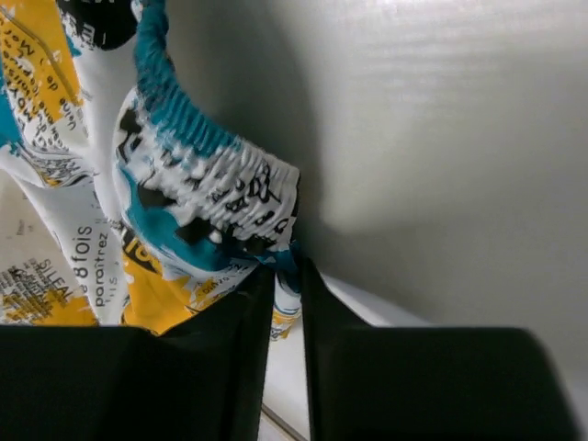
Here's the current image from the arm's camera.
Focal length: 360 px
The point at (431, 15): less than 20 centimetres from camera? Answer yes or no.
yes
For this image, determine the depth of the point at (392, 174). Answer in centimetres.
9.4
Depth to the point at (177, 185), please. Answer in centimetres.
10.5
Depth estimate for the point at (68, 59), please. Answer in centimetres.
11.5
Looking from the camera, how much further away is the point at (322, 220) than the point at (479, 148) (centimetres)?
5.2
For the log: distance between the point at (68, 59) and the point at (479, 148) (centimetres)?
12.5
